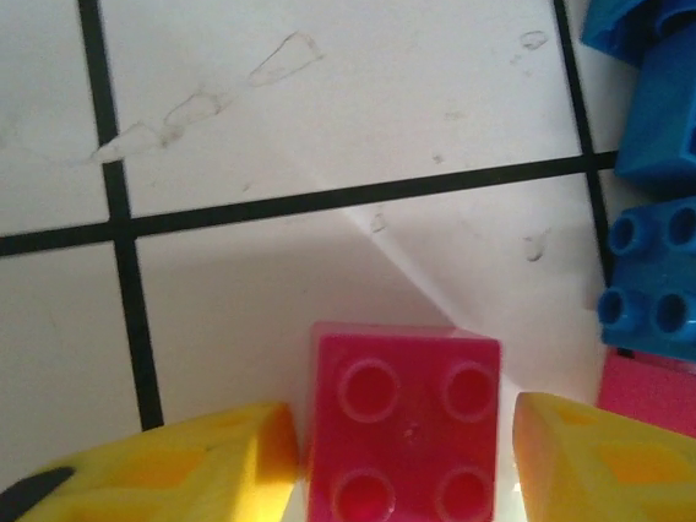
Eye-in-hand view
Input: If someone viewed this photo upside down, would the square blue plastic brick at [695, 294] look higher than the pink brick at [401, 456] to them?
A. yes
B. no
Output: B
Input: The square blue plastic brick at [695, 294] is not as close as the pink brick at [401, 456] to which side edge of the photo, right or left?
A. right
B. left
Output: B
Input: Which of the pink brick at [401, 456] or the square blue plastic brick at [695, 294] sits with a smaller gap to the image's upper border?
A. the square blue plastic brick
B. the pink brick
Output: A
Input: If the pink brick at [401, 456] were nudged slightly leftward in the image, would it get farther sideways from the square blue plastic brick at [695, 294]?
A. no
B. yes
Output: B
